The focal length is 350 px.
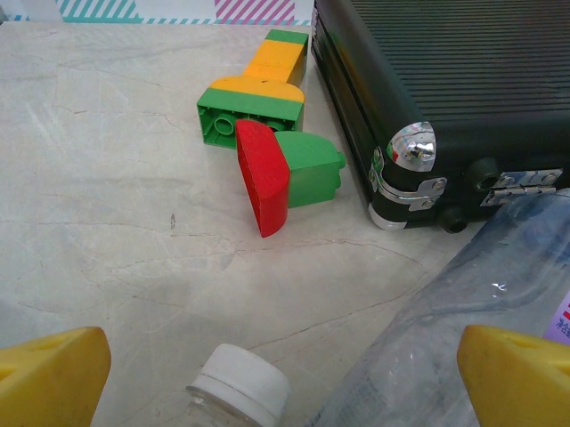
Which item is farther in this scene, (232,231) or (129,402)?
(232,231)

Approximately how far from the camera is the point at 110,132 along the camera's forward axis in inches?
9.61

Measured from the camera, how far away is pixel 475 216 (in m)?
0.176

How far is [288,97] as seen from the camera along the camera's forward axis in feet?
0.714

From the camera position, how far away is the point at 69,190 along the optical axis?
0.209 metres

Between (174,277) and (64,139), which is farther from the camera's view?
(64,139)

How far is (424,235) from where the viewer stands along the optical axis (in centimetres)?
19.2

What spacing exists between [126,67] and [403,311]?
0.300 m

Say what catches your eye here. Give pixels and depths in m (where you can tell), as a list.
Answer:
- larger clear bottle [419, 356]
- black rectangular box [445, 89]: 0.164 m
- white-capped clear bottle [240, 388]

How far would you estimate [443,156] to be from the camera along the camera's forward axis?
14.5 cm

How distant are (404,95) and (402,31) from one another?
6.7 centimetres

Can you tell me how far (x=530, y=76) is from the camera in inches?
6.73

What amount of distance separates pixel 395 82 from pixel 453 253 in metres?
0.094

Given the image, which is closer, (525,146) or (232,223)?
(525,146)

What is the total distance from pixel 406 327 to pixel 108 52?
34.3cm

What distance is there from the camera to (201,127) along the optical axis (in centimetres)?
22.5

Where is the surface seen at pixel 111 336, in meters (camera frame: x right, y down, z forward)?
(-0.075, 0.054, 0.154)

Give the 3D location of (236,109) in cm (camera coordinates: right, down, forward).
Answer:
(-2.6, -6.3, 20.9)
